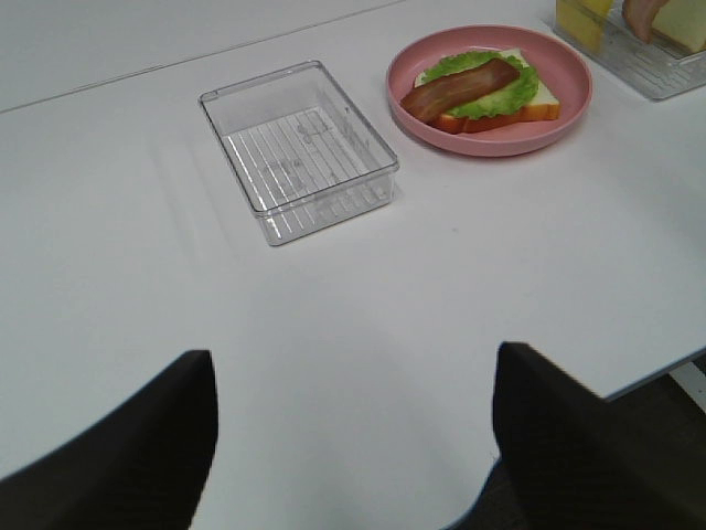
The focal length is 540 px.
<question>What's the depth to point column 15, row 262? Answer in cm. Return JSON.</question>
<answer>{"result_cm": 48.0}</answer>
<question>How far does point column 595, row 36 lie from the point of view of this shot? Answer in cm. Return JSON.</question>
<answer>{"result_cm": 61.5}</answer>
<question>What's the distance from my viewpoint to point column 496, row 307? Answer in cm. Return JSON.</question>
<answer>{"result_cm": 42.1}</answer>
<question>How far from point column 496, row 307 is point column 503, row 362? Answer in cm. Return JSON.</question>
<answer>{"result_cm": 31.9}</answer>
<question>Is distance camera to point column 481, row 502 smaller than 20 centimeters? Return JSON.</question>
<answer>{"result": false}</answer>
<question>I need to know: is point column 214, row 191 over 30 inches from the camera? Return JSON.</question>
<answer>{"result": false}</answer>
